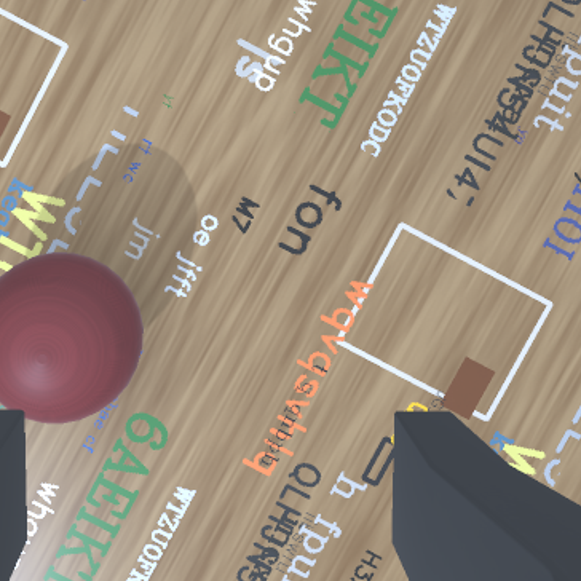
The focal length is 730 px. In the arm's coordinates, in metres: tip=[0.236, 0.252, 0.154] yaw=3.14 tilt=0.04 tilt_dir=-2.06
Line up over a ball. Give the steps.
Ball: at (58, 337)
Going straight down, the gripper lands at: (201, 311)
Offset right in the picture ≈ -0.042 m
Offset up in the picture ≈ 0.004 m
Picture right, in the arm's axes = (cos(yaw), sin(yaw)) = (cos(3.14), sin(3.14)) = (-1.000, 0.002)
Picture up, in the arm's axes = (-sin(yaw), cos(yaw)) = (-0.002, -1.000)
Move = offset right × picture right + offset up × picture up = -0.042 × (-1.000, 0.002) + 0.004 × (-0.002, -1.000) = (0.042, -0.004) m
Goal = tip + move = (0.236, 0.252) + (0.042, -0.004) = (0.278, 0.248) m
Length of the move = √(0.042² + (-0.004)²) = 0.042 m
Lined up to begin with (within 0.02 m)? 0.042 ≥ 0.02, so no
